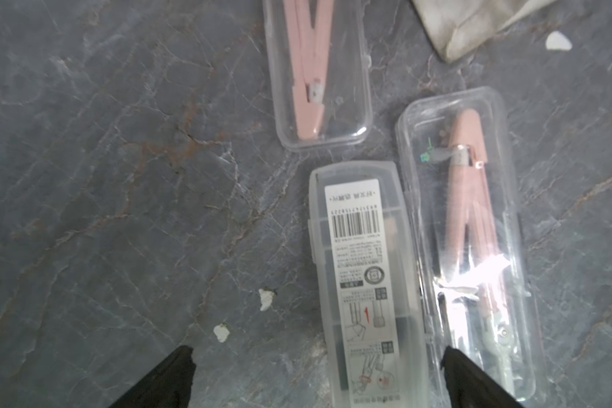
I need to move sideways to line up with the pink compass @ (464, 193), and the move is 6.9 centimetres to the right.
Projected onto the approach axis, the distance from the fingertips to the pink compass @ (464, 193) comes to 4.7 centimetres.
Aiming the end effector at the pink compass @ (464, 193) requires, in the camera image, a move up.
